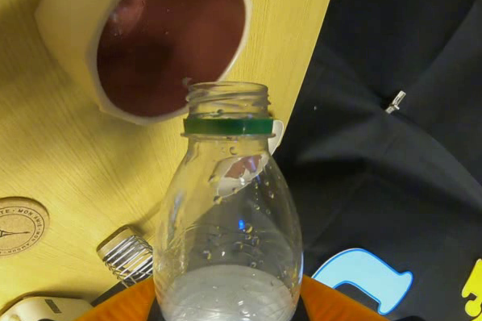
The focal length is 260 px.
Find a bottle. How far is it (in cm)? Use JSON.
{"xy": [227, 255], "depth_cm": 8.8}
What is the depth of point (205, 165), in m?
0.092
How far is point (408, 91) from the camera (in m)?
0.753
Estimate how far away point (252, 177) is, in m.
0.091
